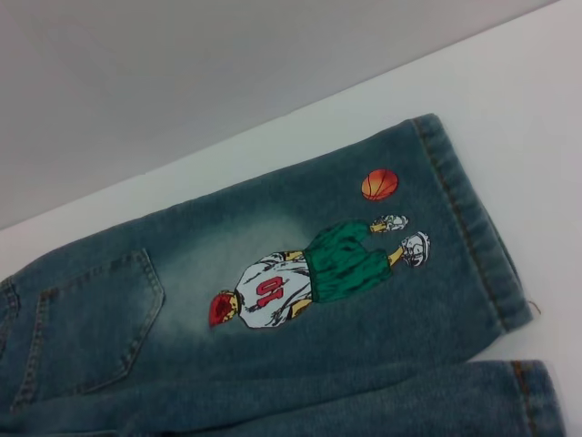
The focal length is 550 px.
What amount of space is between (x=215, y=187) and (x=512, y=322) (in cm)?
28.9

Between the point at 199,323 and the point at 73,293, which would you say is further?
the point at 73,293

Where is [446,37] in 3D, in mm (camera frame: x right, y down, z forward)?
(124, -152, 463)

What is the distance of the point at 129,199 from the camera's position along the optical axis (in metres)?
0.551

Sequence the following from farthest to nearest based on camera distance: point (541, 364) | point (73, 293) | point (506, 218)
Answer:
1. point (73, 293)
2. point (506, 218)
3. point (541, 364)

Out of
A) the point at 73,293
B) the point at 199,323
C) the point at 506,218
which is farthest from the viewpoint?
the point at 73,293

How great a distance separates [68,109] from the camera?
0.494 m

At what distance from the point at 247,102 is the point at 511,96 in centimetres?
22.4

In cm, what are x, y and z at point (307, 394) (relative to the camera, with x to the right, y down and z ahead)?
(0.6, 10.0, 31.8)

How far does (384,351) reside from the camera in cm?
32.1

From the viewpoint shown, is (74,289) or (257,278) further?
(74,289)

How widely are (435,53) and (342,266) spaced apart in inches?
8.38

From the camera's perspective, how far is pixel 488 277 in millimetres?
317

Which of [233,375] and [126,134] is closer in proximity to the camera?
[233,375]

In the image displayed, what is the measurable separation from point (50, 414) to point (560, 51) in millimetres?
438

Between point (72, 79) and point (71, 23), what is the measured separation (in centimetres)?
5.4

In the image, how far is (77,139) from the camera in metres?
0.523

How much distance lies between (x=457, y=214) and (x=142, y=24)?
281 millimetres

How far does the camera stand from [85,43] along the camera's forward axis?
0.444m

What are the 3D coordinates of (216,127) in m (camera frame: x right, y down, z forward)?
(-0.076, -0.088, 0.522)

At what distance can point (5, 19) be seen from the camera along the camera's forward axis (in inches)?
16.66

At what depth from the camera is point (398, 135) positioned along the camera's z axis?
1.373 feet

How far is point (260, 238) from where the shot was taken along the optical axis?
0.423 meters
